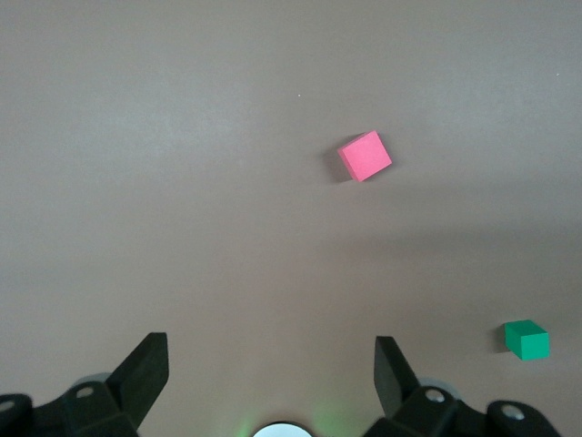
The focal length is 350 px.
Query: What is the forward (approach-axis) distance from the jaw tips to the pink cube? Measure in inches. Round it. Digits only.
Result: 16
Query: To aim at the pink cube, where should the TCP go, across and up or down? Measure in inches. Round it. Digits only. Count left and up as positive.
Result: -5, +5
